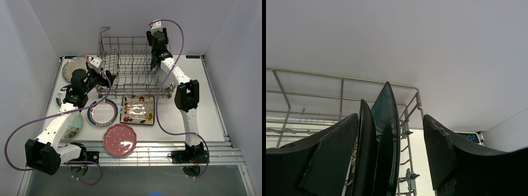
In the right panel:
**Question:** Tell me the distance between point (325, 166) and point (337, 65). Give it in cm.
**Answer:** Roughly 21.5 cm.

**Question:** Give the 3D distance separating point (388, 46) and point (338, 165). Give it in cm.
**Answer:** Best guess: 19.0 cm.

**Question:** Is the separation between point (325, 166) and the camera under 10 cm? True or false?
**Answer:** true

**Question:** For this image, determine the depth of point (466, 129). Give it in cm.
**Answer:** 52.2 cm, roughly.

**Question:** distance camera point (455, 93)
Give it in cm.
**Answer:** Looks like 35.3 cm.

**Question:** Depth to point (388, 46), please. Give it in cm.
**Answer:** Roughly 24.3 cm.

**Question:** please estimate depth for point (337, 65)
Give it in cm.
**Answer:** The camera is 26.6 cm from point (337, 65).

**Question:** Which is the more distant of point (337, 82) and point (338, 165)?
**Answer:** The more distant is point (337, 82).

